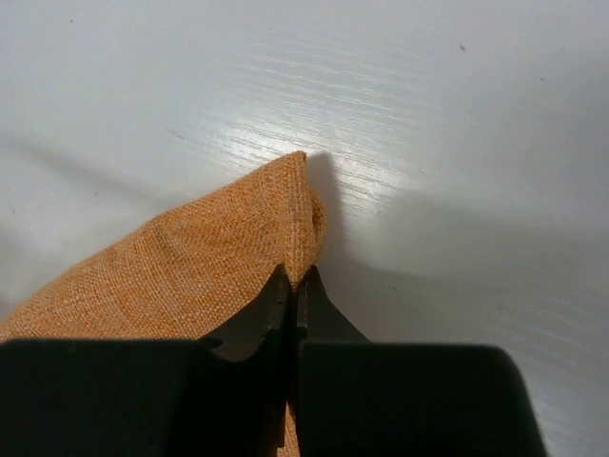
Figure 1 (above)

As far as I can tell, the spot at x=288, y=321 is ninety-four millimetres from the camera.
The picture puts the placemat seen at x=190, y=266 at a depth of one hundred fifty-five millimetres.
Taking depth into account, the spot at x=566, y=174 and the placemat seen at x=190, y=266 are one hundred thirty-nine millimetres apart.
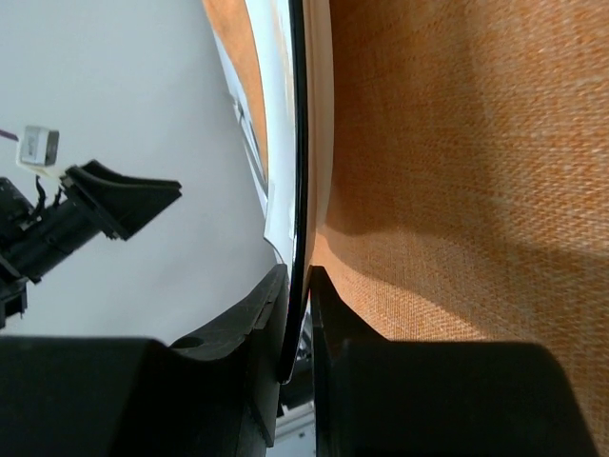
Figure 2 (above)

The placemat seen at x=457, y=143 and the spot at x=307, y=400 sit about four hundred ninety-nine millimetres from each other.
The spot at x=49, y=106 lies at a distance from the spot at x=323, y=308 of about eight hundred twelve millimetres.
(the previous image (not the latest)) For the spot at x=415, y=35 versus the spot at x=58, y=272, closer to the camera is the spot at x=415, y=35.
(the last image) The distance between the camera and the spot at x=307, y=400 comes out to five hundred twenty-nine millimetres.
